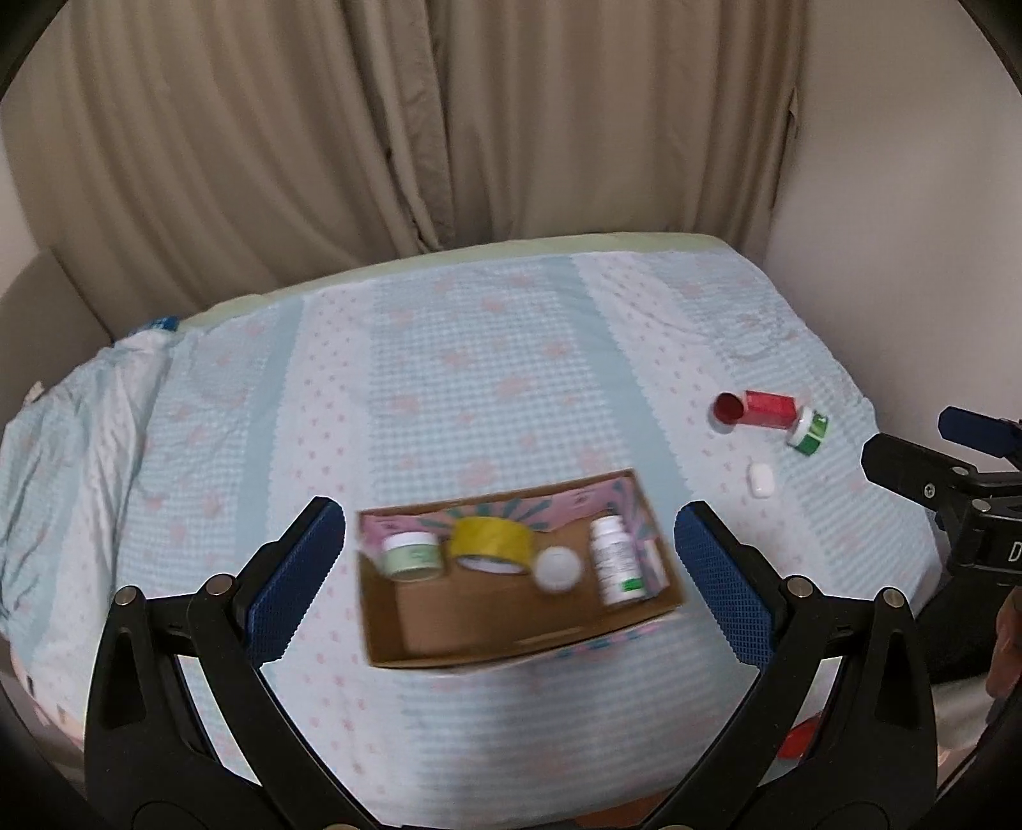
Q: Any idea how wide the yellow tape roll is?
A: 9.4 cm.
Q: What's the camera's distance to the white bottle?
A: 42.1 cm.
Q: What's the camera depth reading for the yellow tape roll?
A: 40.8 cm.
